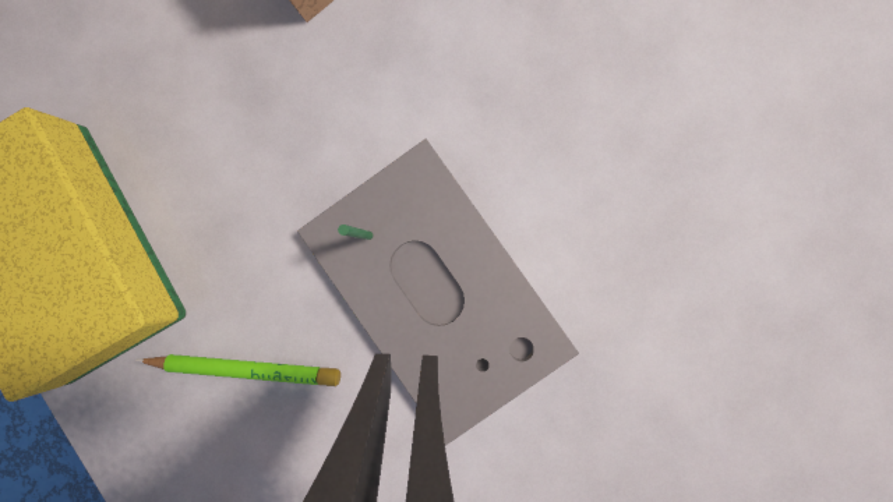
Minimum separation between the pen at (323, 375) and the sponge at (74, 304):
0.6 cm
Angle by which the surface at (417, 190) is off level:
0 degrees
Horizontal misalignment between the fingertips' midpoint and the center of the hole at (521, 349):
4.2 cm
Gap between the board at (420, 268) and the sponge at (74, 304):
7.1 cm
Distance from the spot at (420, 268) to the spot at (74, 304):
15.1 cm
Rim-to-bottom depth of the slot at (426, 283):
0.5 cm
